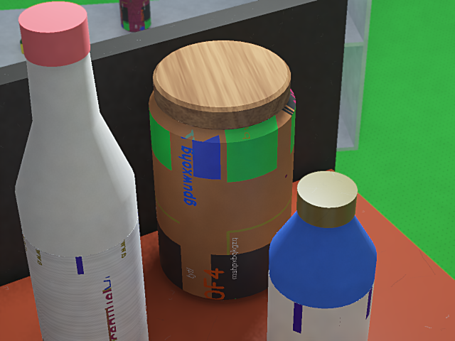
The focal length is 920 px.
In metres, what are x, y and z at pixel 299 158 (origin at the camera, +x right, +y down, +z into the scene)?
(0.055, -0.009, 0.696)

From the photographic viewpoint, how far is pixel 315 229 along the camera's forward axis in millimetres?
458

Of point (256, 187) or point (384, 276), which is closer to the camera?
point (256, 187)

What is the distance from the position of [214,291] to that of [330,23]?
0.206 meters

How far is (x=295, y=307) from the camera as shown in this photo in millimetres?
475

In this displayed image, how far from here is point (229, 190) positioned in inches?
20.87

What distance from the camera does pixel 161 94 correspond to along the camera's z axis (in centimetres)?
51.8

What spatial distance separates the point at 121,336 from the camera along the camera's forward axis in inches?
19.53

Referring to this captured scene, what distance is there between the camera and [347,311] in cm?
47.4

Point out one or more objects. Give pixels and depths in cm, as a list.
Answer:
- bottle (321, 266): 46.0 cm

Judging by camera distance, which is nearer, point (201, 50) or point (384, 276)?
point (201, 50)

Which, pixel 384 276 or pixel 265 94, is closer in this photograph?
pixel 265 94

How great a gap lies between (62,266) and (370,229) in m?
0.262

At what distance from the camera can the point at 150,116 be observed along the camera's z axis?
539 mm

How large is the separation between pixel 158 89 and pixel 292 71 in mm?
153

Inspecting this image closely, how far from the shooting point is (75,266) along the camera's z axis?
45.7 cm

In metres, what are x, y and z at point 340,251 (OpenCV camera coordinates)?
(0.057, 0.040, 0.460)

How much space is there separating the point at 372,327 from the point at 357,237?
0.408 ft
